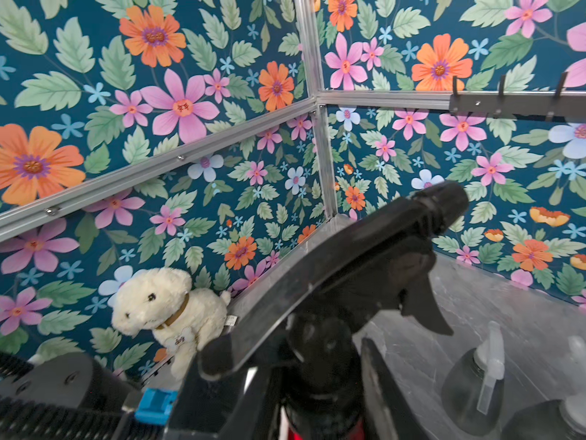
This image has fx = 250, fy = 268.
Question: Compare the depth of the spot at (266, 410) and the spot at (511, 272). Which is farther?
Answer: the spot at (511, 272)

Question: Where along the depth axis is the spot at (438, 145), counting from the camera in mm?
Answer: 559 millimeters

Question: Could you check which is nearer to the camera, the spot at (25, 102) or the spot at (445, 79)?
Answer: the spot at (25, 102)

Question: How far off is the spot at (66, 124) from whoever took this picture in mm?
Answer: 422 millimeters

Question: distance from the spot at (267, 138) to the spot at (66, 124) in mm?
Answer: 400 millimeters

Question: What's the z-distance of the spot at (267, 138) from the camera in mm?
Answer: 688 millimeters

